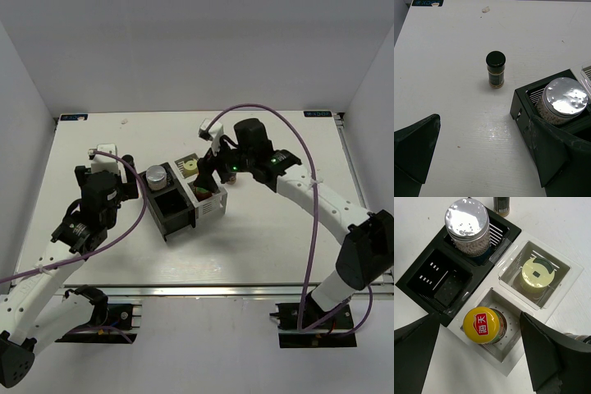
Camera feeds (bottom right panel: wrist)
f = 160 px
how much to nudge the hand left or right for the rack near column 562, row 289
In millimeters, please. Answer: Probably 113 mm to the right.
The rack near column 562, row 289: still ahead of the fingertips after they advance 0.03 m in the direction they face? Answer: Yep
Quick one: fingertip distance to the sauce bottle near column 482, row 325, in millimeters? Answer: The gap is 11 mm.
